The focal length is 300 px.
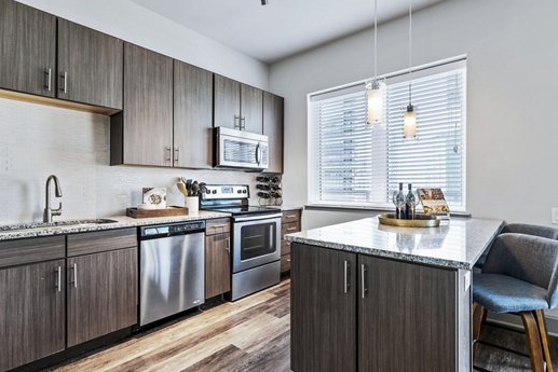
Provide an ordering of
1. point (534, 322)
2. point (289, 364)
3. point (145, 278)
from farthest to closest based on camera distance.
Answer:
point (145, 278) > point (289, 364) > point (534, 322)

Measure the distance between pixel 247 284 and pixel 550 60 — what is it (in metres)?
3.32

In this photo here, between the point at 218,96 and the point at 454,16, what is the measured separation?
248 centimetres

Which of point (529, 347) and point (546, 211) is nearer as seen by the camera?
point (529, 347)

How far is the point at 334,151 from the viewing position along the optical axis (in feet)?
12.8

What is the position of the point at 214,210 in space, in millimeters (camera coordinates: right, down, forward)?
(-733, 277, 3372)

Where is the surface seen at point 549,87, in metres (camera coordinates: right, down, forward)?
(2.14, -0.78, 2.41)

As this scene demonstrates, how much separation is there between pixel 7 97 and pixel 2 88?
0.96 ft

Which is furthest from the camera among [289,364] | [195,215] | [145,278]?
[195,215]

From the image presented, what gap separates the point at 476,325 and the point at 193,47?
3730 mm

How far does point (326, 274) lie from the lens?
1662mm

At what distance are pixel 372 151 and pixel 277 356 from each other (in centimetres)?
239

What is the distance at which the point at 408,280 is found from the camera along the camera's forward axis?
1392 millimetres

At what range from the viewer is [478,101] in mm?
2734

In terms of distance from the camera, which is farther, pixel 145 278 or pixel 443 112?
pixel 443 112

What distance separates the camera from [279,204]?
14.4 ft

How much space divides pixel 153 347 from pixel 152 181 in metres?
1.58

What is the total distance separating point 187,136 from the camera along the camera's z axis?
3.07m

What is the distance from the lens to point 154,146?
280 cm

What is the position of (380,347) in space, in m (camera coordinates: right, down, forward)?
(0.49, 0.78, 1.48)

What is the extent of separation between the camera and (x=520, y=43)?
2526 millimetres

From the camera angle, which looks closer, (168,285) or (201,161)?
(168,285)

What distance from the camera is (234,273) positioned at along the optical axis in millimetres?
3118
